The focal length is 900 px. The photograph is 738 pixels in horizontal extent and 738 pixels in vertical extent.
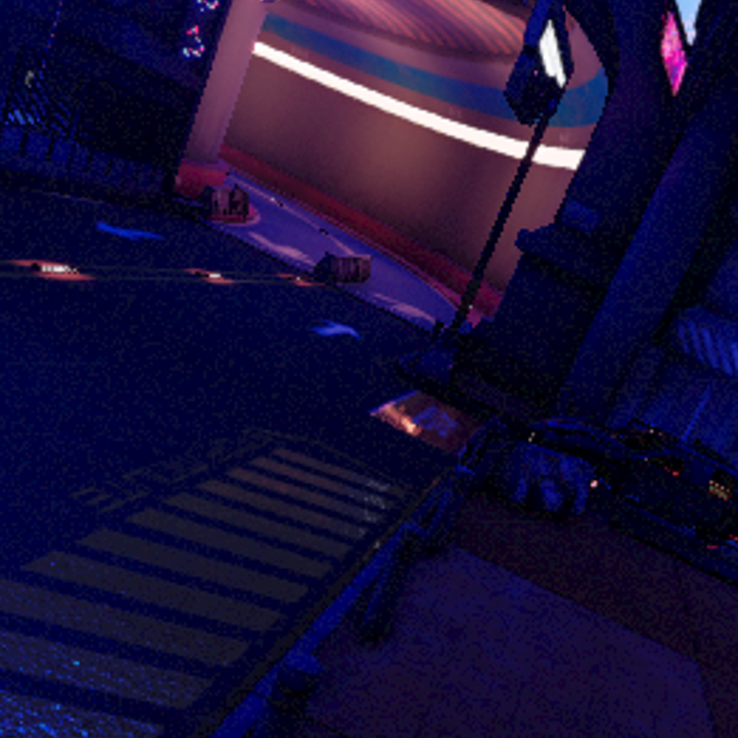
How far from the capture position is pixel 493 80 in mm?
50627

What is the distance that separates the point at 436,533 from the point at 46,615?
185 inches

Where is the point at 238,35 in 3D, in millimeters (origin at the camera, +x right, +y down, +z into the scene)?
(-4355, -11723, 37222)

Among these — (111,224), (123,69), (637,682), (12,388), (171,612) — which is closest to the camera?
(171,612)

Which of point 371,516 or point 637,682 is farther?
point 371,516

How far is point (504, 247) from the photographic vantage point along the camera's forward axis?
4792 centimetres

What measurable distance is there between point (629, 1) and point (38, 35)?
16.2 m

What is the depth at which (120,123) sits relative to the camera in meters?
29.4

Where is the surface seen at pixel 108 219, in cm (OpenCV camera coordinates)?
(-630, -345, 2510)

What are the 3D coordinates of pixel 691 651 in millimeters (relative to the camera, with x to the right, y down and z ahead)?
(4035, 3514, 10437)

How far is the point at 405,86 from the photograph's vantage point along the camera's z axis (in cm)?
6126

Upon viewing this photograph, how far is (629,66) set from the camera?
25016 millimetres

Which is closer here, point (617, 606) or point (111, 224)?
point (617, 606)

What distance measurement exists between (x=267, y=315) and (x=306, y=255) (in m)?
15.8

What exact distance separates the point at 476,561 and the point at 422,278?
41099mm

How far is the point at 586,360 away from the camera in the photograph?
23038mm

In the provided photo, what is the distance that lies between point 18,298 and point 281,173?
55406 mm

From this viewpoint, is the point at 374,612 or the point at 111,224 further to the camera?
the point at 111,224

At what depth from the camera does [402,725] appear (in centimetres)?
649

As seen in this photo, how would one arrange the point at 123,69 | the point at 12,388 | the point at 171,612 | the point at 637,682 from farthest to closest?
the point at 123,69, the point at 12,388, the point at 637,682, the point at 171,612

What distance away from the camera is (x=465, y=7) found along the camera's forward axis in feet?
147

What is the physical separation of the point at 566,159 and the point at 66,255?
31171 millimetres

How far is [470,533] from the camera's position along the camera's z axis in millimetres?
11568
